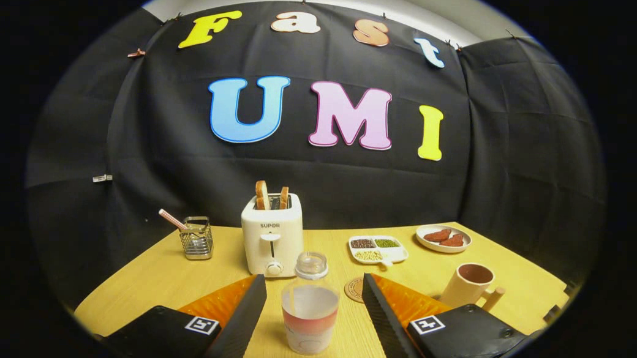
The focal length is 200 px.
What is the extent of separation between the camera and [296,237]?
0.360 m

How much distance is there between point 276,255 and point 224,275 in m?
0.141

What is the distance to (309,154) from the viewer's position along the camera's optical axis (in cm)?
72.5

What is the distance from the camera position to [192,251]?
386 millimetres

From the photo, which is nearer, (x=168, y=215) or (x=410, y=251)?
(x=168, y=215)

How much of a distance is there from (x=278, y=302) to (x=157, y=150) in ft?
2.401

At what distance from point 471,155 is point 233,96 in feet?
4.201

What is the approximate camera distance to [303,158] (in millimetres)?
722

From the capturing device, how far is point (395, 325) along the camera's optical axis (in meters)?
0.065

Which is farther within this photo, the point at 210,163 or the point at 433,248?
the point at 210,163

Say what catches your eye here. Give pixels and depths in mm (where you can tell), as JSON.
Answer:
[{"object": "cream cup", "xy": [468, 286], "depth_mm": 200}, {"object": "wooden table", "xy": [166, 279], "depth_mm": 285}, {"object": "wire basket", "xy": [196, 237]}, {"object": "round cork coaster", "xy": [354, 289], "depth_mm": 326}, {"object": "clear plastic bottle", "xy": [309, 310]}, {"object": "white toaster", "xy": [272, 241], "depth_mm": 341}]

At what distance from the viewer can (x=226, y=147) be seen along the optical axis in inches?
25.71

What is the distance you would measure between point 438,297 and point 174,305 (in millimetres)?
514

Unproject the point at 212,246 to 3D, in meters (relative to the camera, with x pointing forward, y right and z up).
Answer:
(0.455, -0.287, -0.201)

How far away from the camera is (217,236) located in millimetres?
551

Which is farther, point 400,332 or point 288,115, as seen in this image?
point 288,115

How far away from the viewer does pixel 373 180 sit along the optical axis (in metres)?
0.793

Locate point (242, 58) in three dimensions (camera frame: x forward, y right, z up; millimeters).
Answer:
(626, -301, 569)
